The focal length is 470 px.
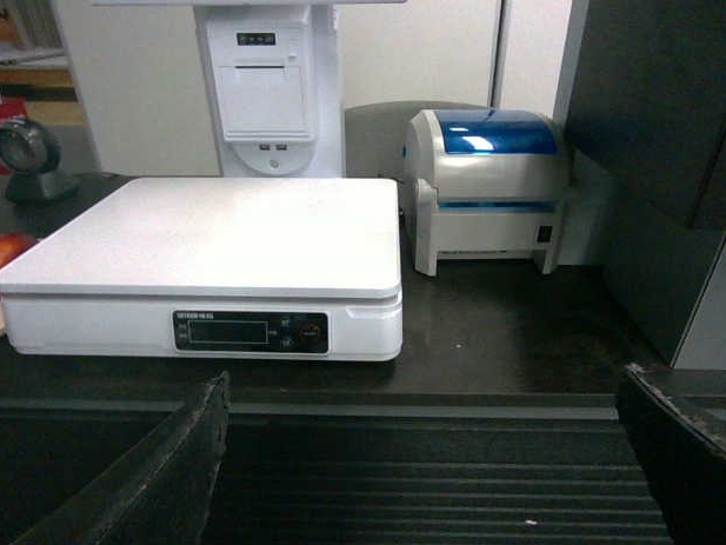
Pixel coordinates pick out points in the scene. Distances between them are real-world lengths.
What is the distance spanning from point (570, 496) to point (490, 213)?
0.30 meters

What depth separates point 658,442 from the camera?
84 mm

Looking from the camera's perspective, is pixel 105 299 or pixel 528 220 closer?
pixel 105 299

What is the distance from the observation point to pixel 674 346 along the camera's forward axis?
1.364ft

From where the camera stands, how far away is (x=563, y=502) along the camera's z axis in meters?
0.45

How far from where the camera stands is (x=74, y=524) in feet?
0.21

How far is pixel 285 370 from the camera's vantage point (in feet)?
1.39

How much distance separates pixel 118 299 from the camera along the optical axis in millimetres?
398

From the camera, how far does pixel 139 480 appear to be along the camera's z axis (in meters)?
0.07

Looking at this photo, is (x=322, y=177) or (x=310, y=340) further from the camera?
(x=322, y=177)

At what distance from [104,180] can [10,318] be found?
1.867 feet

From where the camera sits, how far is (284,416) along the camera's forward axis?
0.41 metres

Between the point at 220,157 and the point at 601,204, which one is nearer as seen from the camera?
the point at 601,204

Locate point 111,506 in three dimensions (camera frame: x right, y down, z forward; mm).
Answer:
(-35, 33, 66)

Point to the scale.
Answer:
[211, 239]

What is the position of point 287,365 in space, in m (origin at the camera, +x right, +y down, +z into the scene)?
(-0.068, 0.084, 0.430)

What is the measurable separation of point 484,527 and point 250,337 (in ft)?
1.00

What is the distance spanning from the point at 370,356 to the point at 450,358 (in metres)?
0.08
